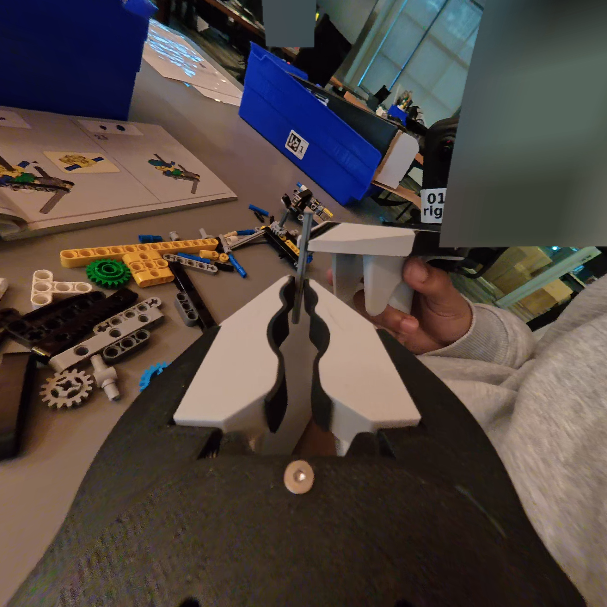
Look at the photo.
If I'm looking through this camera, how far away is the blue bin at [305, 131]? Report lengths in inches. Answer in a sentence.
Along the camera's viewing axis, the blue bin at [305, 131] is 17.1 in out.
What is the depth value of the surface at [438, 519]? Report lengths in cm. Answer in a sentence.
The camera is separated from the surface at [438, 519] by 4.5 cm.
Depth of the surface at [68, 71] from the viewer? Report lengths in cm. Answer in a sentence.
The depth of the surface at [68, 71] is 20.7 cm.
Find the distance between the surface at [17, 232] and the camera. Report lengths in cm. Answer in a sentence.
The camera sees the surface at [17, 232] at a depth of 14.3 cm.
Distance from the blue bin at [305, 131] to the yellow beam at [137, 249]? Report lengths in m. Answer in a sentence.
The distance of the yellow beam at [137, 249] from the blue bin at [305, 131] is about 0.382 m.
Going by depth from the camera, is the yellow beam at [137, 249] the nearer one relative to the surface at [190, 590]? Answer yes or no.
No
